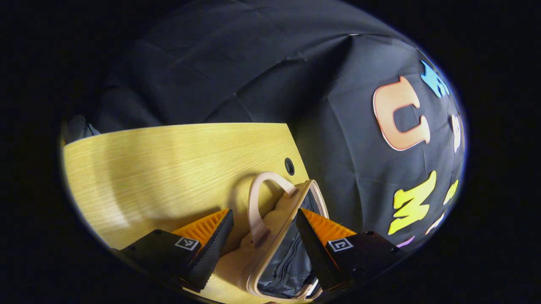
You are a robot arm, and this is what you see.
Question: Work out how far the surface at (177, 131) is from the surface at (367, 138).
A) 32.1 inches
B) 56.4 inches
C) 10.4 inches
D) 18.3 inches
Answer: D) 18.3 inches

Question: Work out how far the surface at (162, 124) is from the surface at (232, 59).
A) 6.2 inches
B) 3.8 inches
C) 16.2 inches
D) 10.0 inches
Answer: C) 16.2 inches

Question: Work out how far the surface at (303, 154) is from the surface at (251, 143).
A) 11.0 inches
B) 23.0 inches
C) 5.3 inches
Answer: A) 11.0 inches

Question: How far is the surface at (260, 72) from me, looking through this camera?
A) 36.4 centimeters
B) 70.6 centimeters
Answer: A) 36.4 centimeters

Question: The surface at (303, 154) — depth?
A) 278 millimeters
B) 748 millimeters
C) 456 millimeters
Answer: C) 456 millimeters

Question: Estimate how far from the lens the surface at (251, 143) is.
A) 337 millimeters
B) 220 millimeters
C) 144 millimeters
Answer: B) 220 millimeters

